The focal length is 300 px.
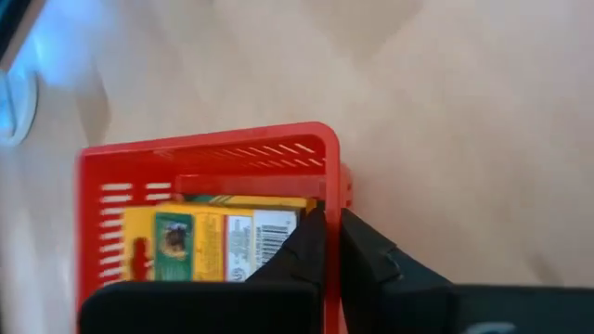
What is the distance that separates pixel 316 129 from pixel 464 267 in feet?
0.291

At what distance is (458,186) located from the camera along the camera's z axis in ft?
0.429

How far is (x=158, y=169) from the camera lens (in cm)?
18.3

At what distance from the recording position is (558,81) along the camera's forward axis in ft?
0.383

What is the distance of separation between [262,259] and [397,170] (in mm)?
76

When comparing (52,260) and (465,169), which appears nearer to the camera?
(465,169)

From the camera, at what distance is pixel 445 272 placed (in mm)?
130

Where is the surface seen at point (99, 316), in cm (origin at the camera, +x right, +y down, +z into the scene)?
(-2.4, 1.8, 3.6)

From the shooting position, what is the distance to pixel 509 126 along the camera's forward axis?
123 millimetres

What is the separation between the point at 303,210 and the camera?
13.0 centimetres

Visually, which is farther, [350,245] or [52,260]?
[52,260]

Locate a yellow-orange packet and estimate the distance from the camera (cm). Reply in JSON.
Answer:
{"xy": [213, 247], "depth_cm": 14.4}

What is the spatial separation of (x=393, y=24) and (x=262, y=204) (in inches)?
4.44

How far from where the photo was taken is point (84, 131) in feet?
0.995

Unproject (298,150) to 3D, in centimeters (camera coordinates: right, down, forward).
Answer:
(-0.1, -0.8, 12.1)

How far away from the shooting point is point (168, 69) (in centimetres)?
24.4

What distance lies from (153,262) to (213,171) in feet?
0.195

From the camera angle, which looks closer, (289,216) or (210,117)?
(289,216)
